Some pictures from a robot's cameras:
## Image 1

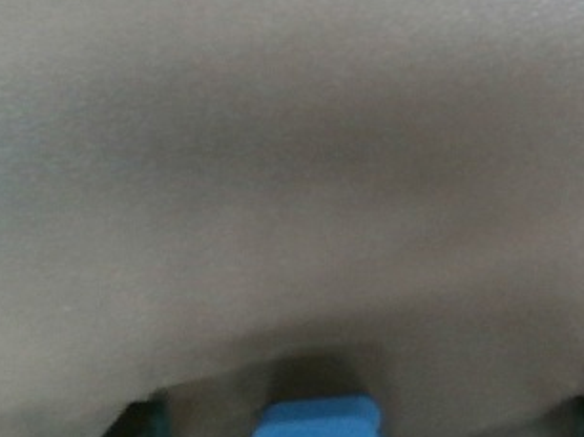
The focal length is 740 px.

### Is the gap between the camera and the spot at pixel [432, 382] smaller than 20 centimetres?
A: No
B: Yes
B: Yes

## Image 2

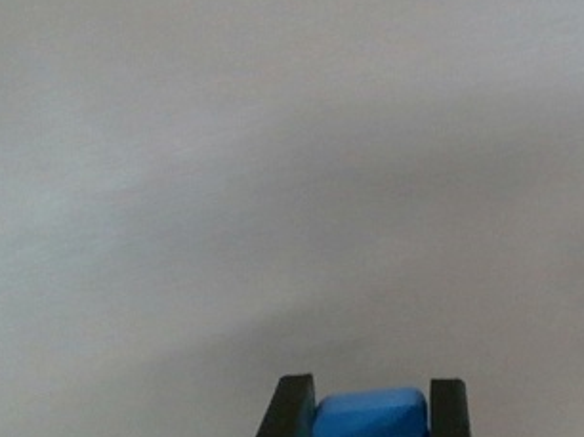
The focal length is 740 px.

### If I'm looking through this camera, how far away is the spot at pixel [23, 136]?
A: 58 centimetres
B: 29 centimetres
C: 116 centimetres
B: 29 centimetres

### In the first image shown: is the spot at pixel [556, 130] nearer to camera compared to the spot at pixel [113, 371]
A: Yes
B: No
A: Yes

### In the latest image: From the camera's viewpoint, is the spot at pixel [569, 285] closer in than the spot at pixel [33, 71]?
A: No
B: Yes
B: Yes

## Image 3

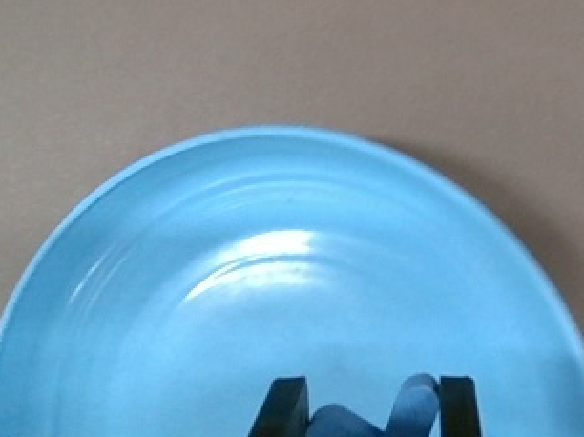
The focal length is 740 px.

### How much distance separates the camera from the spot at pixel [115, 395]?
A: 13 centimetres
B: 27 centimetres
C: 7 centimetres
B: 27 centimetres

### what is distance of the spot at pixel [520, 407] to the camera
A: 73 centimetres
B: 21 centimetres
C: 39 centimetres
B: 21 centimetres

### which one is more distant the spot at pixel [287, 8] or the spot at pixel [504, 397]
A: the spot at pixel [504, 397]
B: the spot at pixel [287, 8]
B: the spot at pixel [287, 8]

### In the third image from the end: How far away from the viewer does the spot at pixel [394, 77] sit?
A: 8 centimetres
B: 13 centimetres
B: 13 centimetres

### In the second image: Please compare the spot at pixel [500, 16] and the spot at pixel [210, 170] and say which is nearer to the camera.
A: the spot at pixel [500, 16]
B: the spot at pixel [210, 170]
A: the spot at pixel [500, 16]

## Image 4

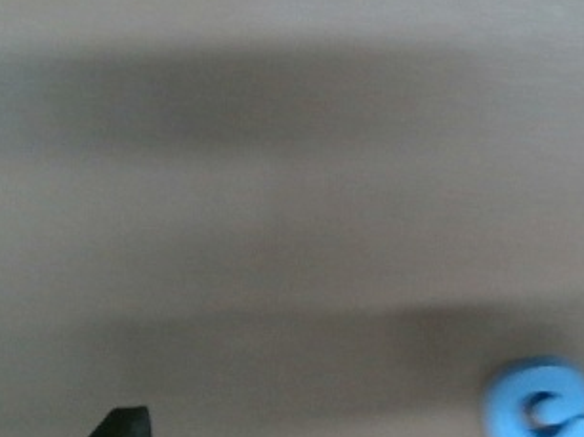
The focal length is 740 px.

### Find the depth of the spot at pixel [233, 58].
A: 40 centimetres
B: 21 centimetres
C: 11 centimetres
B: 21 centimetres

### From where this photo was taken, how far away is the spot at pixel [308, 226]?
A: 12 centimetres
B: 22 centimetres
B: 22 centimetres

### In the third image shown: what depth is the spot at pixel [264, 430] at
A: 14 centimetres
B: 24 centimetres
A: 14 centimetres

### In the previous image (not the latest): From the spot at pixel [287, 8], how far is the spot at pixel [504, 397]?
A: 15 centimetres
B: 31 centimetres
A: 15 centimetres

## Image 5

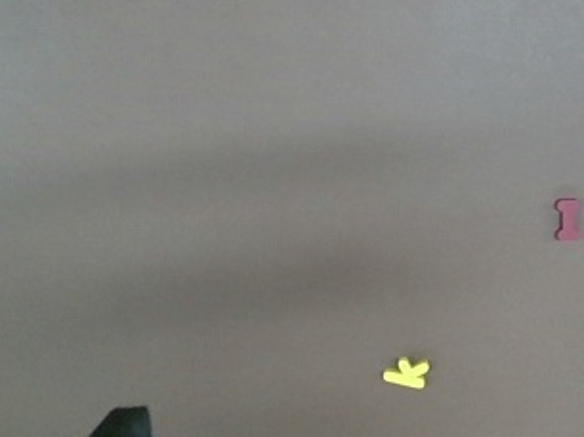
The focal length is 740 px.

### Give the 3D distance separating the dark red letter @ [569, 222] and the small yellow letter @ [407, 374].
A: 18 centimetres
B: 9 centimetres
A: 18 centimetres

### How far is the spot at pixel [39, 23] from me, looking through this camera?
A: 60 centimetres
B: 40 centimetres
A: 60 centimetres

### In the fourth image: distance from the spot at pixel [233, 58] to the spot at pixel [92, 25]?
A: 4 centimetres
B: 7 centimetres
A: 4 centimetres

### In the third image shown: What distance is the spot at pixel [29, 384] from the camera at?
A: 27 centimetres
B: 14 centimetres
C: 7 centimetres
A: 27 centimetres

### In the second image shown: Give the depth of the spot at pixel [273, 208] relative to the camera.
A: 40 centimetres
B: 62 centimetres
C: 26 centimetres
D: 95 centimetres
C: 26 centimetres

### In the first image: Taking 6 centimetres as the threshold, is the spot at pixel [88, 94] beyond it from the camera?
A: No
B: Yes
B: Yes

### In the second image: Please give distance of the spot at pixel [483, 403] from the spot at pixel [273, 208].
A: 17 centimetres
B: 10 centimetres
B: 10 centimetres

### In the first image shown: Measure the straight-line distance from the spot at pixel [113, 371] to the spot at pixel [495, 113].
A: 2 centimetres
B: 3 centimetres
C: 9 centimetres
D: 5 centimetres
C: 9 centimetres

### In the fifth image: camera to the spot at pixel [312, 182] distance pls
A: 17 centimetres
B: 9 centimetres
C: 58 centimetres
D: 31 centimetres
C: 58 centimetres

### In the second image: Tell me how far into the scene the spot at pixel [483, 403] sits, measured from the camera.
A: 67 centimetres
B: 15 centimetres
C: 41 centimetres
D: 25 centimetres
D: 25 centimetres

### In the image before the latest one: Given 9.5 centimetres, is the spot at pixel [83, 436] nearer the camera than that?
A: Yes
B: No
B: No

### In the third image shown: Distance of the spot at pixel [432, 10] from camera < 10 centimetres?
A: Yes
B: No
B: No

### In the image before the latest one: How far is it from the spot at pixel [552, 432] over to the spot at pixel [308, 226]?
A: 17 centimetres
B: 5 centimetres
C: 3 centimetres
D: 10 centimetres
D: 10 centimetres

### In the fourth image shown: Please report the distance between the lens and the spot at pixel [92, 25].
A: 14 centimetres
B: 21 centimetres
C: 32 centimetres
B: 21 centimetres

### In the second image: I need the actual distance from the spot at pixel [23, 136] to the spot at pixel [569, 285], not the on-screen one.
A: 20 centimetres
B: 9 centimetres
A: 20 centimetres

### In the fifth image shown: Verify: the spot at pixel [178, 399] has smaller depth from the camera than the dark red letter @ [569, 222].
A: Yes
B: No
B: No

